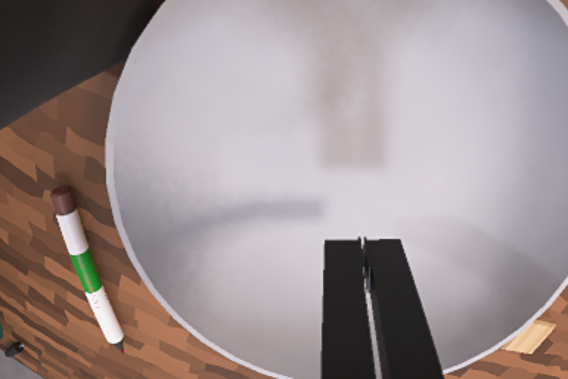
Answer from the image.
Along the line the hand is pointing, how far ahead of the fingertips does the plug lie (centimeters)? Just the number. 3.6
Along the line the hand is pointing, how far ahead of the fingertips does the bowl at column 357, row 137 lie (centimeters)? Just the number. 3.0
Find the gripper displacement, left-right and up-down in the camera view, that aligns it with the marker. Answer in centimeters. Just the number. Use signs: + is right and down. [-13.6, 3.2]
